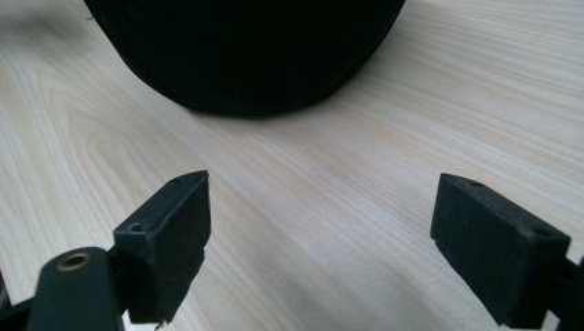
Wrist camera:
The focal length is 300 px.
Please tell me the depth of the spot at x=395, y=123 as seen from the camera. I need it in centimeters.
About 16.8 centimetres.
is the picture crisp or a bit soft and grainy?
it's a bit soft and grainy, though you can still make out the wood grain.
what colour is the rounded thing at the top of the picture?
it's black.
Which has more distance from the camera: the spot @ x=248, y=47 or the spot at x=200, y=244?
Farther: the spot @ x=248, y=47
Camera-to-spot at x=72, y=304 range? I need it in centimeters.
Depth: 4.8 centimetres.
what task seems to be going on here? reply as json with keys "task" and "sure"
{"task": "unclear, maybe an open gripper approaching something on a table", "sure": false}
